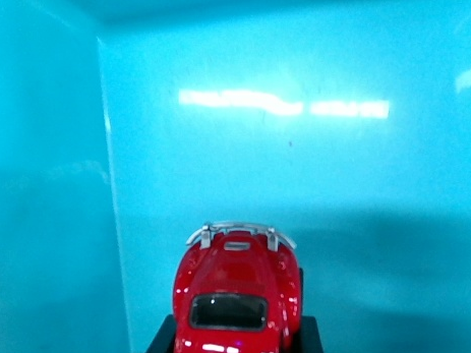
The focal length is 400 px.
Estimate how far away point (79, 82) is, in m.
0.21
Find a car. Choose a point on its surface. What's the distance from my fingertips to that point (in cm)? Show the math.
Where the fingertips would meet: at (243, 339), depth ≈ 16.4 cm
Car: at (238, 285), depth ≈ 12.8 cm
Ahead = object depth - fingertip depth = 12.8 - 16.4 = -3.6 cm
Right of the fingertips ≈ 0.1 cm
Down from the fingertips ≈ -3.1 cm
Straight-line distance = √(ahead² + right² + down²) = √((-3.6)² + 0.1² + (-3.1)²) = 4.8 cm
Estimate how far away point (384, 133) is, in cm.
20.7
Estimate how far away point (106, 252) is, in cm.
22.8
